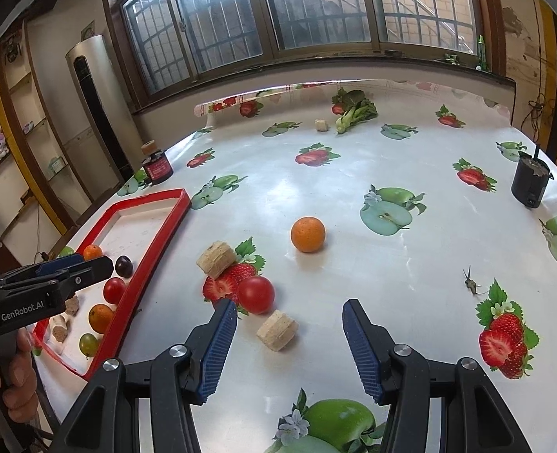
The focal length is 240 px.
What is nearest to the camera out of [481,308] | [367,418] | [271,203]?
[367,418]

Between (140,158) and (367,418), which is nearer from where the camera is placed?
(367,418)

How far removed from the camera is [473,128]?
393 millimetres

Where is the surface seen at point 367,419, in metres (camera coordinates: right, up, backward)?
(0.059, -0.129, -0.116)

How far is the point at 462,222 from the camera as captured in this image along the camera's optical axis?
21.8 centimetres

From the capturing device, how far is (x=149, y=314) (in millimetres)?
223

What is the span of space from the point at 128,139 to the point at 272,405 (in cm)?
215.9

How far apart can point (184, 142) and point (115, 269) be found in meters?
0.442

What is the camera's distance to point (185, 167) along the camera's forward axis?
50.5 centimetres

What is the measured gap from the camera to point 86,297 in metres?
0.260

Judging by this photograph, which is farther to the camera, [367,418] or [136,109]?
[136,109]

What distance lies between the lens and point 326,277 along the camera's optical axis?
213mm

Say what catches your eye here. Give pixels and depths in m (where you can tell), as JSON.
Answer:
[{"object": "pale cork-like cylinder", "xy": [278, 330], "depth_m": 0.163}, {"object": "dark jar", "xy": [157, 166], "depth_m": 0.457}, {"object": "small black cup", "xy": [529, 185]}, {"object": "table", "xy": [360, 191], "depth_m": 0.296}, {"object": "loose orange", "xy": [307, 234], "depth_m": 0.226}]

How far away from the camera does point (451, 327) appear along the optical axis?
0.471 ft

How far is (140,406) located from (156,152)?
1.557ft

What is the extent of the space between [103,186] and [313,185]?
2.276 meters

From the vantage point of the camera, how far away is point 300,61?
3.653ft

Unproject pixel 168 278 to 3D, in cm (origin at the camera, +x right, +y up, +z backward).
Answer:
(-12.9, -5.9, -25.7)
